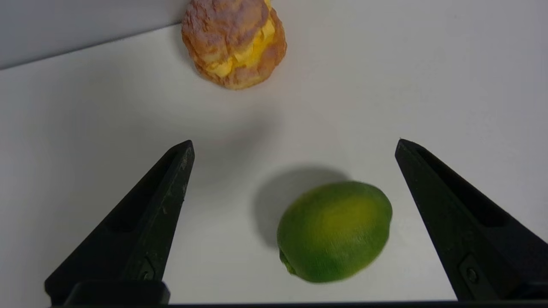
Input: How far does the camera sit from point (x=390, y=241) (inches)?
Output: I'd say 9.3 in.
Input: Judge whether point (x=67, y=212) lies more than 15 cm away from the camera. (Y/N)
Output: Y
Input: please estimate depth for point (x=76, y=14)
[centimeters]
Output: Around 20.9 cm.
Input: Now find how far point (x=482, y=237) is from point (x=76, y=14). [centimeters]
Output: My estimate is 28.0 cm.
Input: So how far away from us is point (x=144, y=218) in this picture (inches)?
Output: Roughly 3.1 in.
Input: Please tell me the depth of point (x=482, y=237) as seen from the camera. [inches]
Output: It's 2.8 in away.
